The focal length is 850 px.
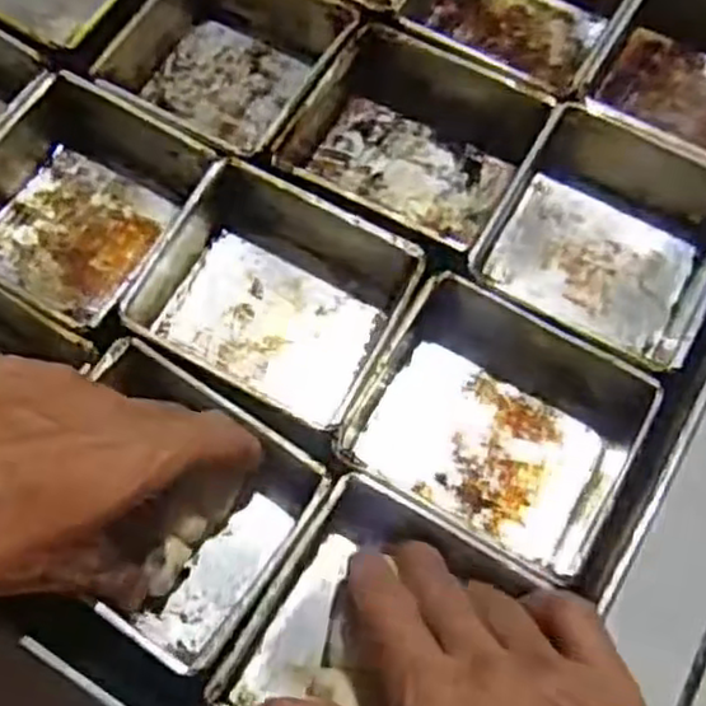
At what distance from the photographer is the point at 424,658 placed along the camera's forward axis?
0.283m

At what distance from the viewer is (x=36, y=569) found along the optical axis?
26.5cm

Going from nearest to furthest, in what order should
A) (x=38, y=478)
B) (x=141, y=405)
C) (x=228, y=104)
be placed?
(x=38, y=478) → (x=141, y=405) → (x=228, y=104)

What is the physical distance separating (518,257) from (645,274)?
0.062 meters

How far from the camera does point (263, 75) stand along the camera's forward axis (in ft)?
1.546

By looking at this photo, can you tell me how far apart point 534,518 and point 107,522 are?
0.192 m

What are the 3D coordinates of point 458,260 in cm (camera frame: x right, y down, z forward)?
(4.5, -4.1, 38.7)

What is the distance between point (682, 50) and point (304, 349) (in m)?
0.274

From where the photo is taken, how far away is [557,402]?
406 millimetres

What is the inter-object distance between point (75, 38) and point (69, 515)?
0.264 metres

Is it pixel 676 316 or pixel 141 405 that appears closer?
pixel 141 405

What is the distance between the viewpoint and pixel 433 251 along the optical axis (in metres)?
0.389

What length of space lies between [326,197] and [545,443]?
15.0 cm

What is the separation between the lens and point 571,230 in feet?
1.452

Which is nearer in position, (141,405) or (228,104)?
(141,405)

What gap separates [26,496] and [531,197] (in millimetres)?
298

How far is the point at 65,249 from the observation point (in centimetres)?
41.6

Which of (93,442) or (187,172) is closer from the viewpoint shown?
(93,442)

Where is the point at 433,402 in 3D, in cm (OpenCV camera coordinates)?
(3.5, 2.3, 40.2)

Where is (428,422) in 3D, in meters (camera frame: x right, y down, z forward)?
(0.033, 0.032, 0.398)

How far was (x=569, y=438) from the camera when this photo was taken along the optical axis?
399 millimetres

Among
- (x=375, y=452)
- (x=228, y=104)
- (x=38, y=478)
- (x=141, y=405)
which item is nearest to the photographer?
(x=38, y=478)

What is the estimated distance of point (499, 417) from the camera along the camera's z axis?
1.317 feet
